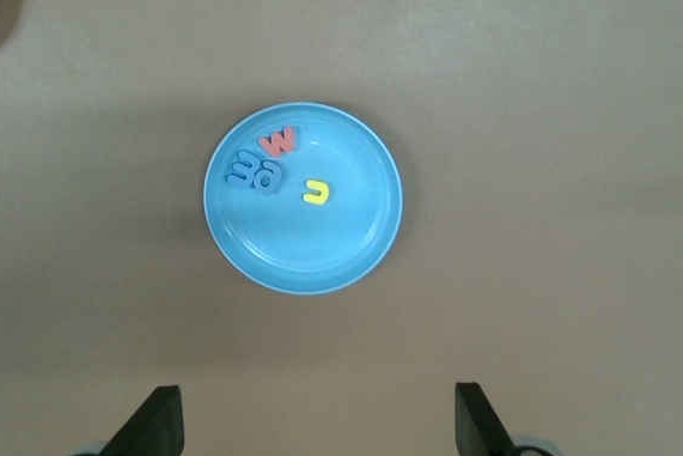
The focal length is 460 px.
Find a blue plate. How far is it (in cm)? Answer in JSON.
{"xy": [313, 249], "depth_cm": 49.6}
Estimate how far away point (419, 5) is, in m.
0.429
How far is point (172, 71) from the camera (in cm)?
44.6
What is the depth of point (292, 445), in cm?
58.0
